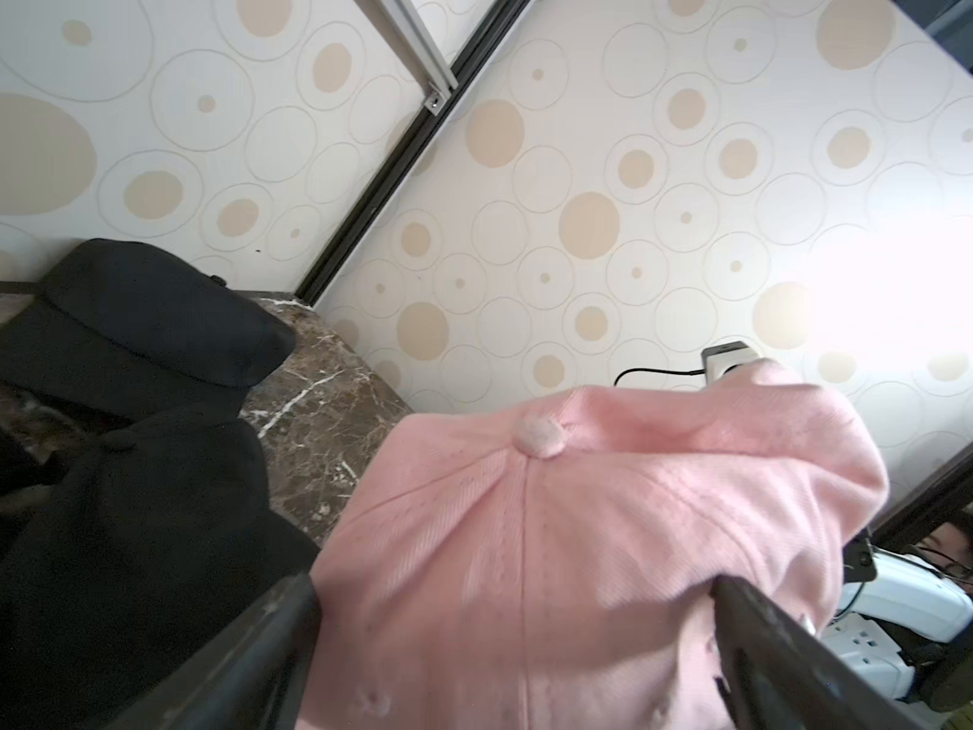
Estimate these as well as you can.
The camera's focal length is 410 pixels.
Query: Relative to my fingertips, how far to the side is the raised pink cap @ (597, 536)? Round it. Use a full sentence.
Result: The side offset from the fingertips to the raised pink cap @ (597, 536) works out to 2 cm right.
